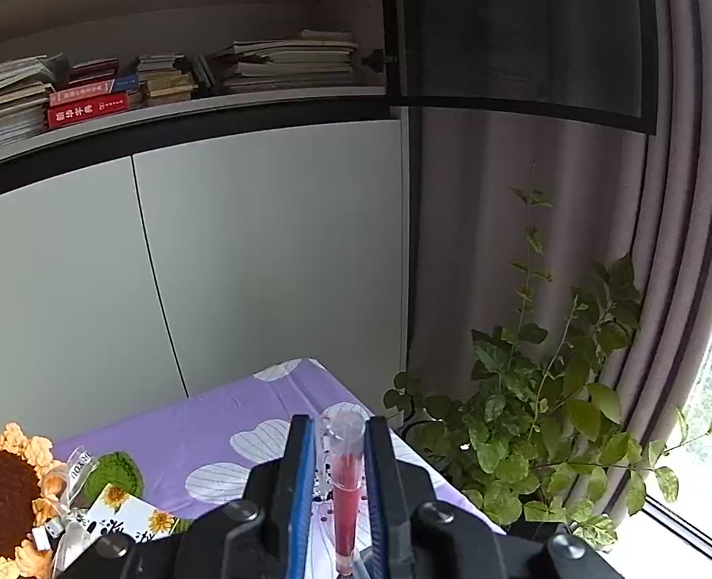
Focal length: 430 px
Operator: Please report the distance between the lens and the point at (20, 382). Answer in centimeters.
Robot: 54.8 cm
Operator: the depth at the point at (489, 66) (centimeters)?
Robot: 62.8 cm
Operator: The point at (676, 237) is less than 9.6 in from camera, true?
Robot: no
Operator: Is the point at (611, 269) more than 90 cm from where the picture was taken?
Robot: no
